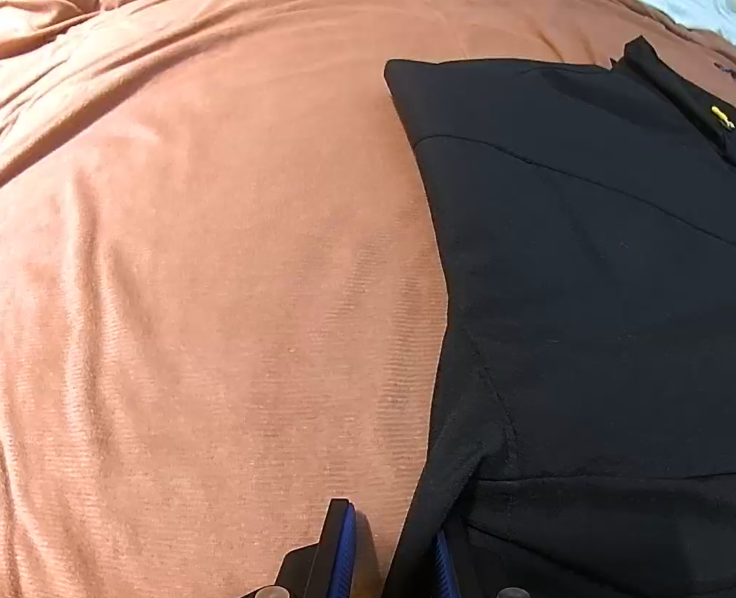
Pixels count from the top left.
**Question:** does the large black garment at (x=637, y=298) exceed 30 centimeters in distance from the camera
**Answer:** No.

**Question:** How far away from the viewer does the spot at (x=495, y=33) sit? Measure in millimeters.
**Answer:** 331

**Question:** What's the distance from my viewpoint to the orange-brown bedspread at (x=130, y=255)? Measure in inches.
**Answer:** 7.0

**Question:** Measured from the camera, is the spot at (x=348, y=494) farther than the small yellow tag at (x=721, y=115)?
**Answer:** No.

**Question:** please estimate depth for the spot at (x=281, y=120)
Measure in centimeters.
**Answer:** 23.5

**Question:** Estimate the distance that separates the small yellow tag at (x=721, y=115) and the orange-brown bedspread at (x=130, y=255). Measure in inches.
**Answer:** 18.3

